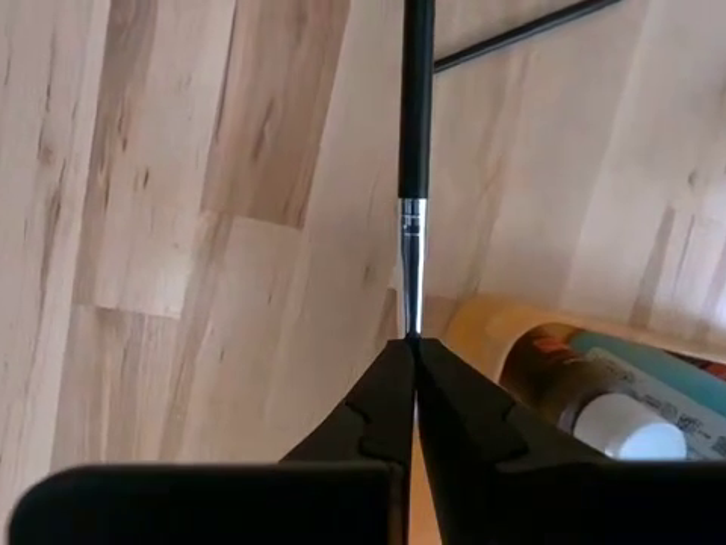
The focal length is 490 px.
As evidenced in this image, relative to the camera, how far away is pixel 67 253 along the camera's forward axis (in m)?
0.199

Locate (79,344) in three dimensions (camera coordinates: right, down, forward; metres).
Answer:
(-0.119, 0.030, 0.208)

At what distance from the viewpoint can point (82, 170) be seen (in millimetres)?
194

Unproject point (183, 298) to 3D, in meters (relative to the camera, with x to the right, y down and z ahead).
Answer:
(-0.077, 0.011, 0.212)

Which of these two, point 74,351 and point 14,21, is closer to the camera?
point 14,21

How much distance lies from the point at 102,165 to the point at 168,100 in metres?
0.037

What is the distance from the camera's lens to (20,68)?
0.183m

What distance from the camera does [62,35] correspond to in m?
0.183

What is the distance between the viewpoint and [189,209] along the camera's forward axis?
0.672ft

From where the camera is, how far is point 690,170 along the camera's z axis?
0.810ft

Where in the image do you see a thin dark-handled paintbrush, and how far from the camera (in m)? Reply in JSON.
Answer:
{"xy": [415, 91], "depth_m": 0.103}

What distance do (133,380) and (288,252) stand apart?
0.088 metres

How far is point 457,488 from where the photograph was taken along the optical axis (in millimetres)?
71

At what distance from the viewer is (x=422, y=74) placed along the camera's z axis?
0.336ft

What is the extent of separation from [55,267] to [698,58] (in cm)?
30.8

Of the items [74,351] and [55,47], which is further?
[74,351]

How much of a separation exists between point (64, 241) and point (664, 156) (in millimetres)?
279
